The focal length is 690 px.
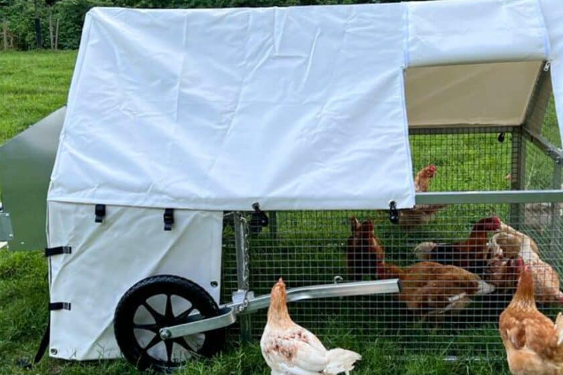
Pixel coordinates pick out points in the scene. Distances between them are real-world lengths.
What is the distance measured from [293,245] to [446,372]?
3.85 ft

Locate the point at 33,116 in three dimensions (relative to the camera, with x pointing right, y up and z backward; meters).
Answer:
(-3.38, 0.97, -9.49)

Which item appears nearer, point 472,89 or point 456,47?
point 456,47

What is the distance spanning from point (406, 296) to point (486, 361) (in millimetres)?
544

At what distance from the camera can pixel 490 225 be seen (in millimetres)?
4054

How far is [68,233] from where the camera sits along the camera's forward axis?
333 centimetres

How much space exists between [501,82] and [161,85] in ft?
7.14

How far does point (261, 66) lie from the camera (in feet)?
11.5

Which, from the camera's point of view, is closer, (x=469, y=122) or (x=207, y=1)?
(x=469, y=122)

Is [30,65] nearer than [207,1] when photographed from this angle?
Yes

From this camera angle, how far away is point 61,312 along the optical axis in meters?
3.42

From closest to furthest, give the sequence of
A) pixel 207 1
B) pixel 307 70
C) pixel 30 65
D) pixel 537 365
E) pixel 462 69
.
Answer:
pixel 537 365 → pixel 307 70 → pixel 462 69 → pixel 30 65 → pixel 207 1

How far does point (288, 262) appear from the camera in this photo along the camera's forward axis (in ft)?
13.0

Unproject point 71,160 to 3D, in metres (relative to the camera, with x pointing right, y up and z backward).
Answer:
(-1.01, 0.13, -3.34)

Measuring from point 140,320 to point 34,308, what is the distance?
1.12 metres

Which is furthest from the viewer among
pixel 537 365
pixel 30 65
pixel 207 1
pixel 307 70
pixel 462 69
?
pixel 207 1

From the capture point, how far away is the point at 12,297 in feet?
14.6

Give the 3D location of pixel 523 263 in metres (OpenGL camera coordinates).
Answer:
(1.25, -0.39, -3.56)

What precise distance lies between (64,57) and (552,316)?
14067 mm

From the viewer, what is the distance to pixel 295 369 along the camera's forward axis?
2861 mm

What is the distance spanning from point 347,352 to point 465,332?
997 millimetres

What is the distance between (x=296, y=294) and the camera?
3133 millimetres

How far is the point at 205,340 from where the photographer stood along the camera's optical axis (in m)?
3.36
